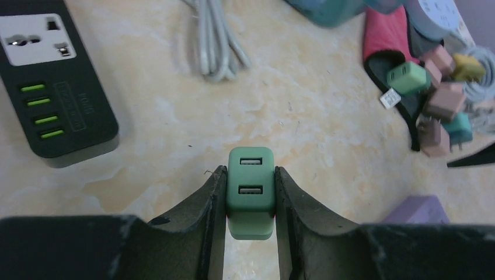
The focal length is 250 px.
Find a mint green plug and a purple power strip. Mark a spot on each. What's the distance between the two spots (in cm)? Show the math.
Mint green plug: pixel (251, 163), depth: about 13.7 cm
Purple power strip: pixel (419, 210), depth: about 29.3 cm
Difference in the image plane: about 21.0 cm
Depth difference = 29.3 - 13.7 = 15.6 cm
Total distance = sqrt(difference in the image plane^2 + depth difference^2) = sqrt(21.0^2 + 15.6^2) = 26.2 cm
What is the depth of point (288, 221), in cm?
8.0
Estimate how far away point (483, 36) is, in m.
0.644
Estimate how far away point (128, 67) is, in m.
0.211
